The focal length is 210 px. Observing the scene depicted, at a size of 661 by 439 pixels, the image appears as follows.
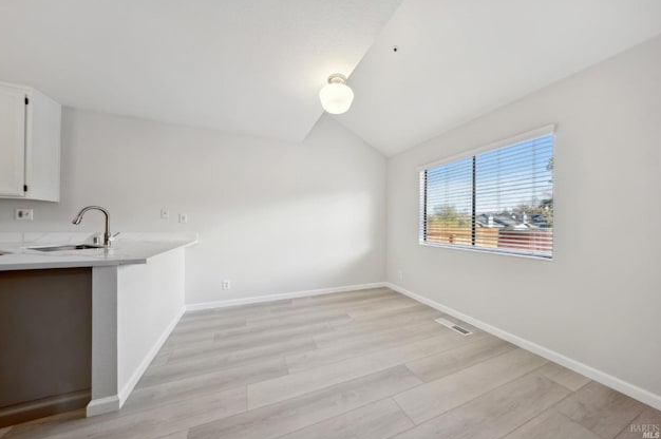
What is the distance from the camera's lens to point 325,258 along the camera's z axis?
3.41 metres

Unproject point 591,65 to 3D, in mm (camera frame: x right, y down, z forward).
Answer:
(2012, -1183, 1650)

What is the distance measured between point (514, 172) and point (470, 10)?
146cm

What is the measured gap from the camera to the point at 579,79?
1714mm

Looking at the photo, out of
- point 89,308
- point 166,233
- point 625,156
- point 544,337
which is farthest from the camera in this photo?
point 166,233

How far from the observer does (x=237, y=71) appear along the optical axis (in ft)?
6.08

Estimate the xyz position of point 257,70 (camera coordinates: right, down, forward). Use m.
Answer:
(-0.64, -1.30, 1.85)

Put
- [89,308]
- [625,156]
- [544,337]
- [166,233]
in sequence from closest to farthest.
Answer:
[89,308], [625,156], [544,337], [166,233]

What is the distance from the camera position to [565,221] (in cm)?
178

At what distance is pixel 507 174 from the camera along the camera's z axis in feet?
7.21

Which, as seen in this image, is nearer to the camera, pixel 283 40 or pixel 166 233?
pixel 283 40

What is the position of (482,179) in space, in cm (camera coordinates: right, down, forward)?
(174, -46, 245)

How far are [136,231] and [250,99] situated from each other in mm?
1996

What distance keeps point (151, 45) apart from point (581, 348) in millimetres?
4026

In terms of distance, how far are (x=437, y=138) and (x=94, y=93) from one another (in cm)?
386

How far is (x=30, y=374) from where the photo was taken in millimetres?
1180

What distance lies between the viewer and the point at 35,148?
77.4 inches

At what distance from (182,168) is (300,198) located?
1.55m

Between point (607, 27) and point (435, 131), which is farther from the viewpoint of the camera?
point (435, 131)

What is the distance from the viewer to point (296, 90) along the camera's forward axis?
6.95 ft

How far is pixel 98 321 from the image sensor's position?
123 cm

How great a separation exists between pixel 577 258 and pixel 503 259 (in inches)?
20.9

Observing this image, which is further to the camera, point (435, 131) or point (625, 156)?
point (435, 131)
